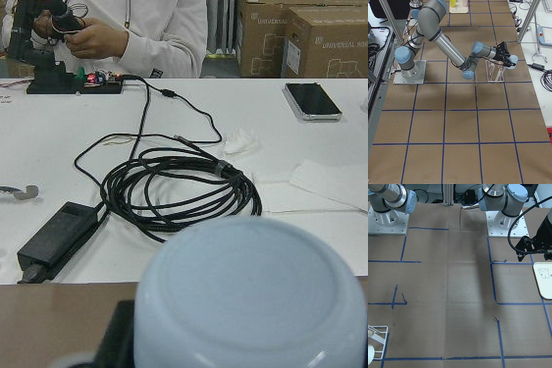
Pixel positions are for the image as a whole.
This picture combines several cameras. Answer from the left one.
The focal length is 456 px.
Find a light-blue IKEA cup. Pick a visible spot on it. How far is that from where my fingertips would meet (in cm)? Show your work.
Where the fingertips would meet: at (237, 321), depth ~ 16.0 cm
Light-blue IKEA cup: at (250, 305), depth ~ 10.7 cm
Ahead = object depth - fingertip depth = 10.7 - 16.0 = -5.3 cm
Right of the fingertips ~ -0.1 cm
Down from the fingertips ~ -2.3 cm
Total distance = sqrt(ahead**2 + right**2 + down**2) = sqrt((-5.3)**2 + (-0.1)**2 + (-2.3)**2) = 5.8 cm
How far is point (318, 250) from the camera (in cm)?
12.4
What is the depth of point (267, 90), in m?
1.005
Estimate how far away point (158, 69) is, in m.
1.244
